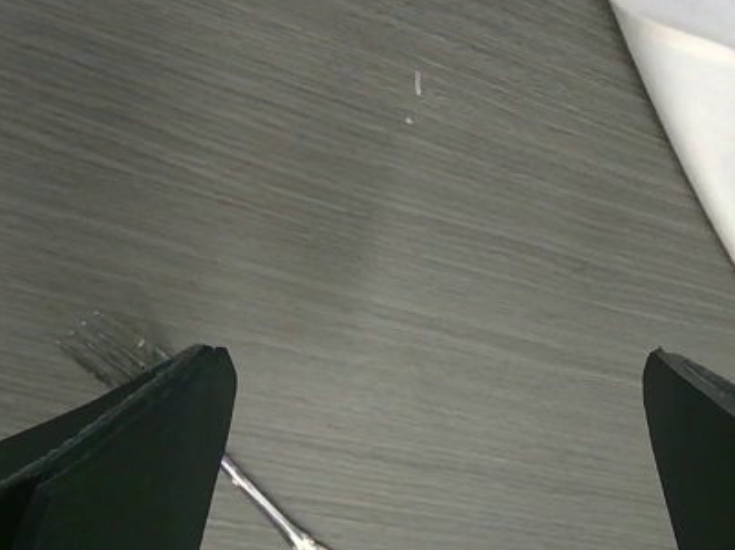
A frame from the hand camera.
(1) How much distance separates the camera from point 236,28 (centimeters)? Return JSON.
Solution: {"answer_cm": 31.2}
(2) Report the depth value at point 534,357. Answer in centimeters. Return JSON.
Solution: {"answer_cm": 35.0}
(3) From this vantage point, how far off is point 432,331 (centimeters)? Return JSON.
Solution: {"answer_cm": 33.9}
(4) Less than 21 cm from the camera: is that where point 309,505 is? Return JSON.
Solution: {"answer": false}
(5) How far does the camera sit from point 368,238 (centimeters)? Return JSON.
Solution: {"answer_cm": 32.9}
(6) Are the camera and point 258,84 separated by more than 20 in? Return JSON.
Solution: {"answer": false}
